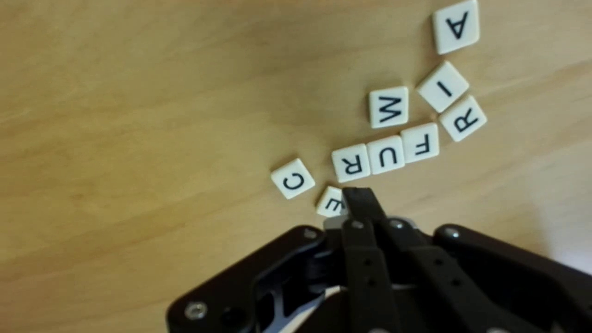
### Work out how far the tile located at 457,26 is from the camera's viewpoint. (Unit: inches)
5.9

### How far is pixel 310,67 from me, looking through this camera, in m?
0.158

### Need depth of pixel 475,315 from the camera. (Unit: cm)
7.5

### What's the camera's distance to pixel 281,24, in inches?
5.8

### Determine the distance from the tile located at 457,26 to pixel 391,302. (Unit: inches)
5.0

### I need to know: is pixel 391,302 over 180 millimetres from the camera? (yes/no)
no

